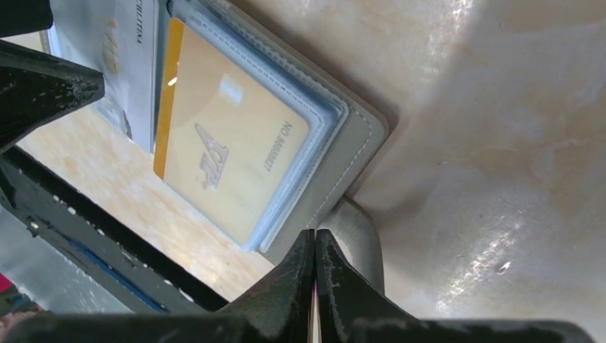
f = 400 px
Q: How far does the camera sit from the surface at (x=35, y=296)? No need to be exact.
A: 75 cm
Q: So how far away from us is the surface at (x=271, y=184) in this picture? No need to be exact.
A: 14 cm
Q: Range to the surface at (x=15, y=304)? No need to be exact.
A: 280 cm
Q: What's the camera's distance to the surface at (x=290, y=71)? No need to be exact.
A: 12 cm
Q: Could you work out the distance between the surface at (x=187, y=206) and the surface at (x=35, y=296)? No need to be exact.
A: 71 cm
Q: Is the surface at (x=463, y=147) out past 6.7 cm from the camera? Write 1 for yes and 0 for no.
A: 1
